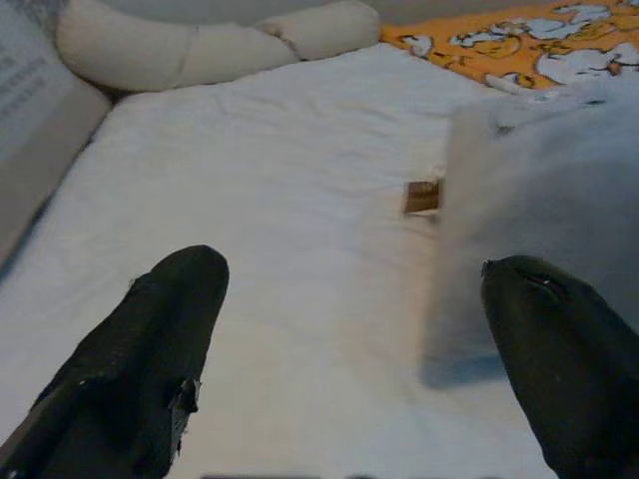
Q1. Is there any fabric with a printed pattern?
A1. Yes, there is patterned fabric at the top right.

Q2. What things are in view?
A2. Two dark gripper fingers, a white sheet, a pale cloth item with a small brown piece beside it, a long beige cushion, and an orange patterned fabric are in view.

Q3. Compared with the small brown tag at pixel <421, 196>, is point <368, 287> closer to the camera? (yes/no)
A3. Yes.

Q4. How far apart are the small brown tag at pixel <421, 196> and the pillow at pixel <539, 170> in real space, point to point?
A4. About 177 mm.

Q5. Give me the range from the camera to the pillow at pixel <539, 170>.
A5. About 240 mm.

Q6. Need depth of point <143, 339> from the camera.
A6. About 63 mm.

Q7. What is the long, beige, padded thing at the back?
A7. It looks like a long stuffed cushion or bolster.

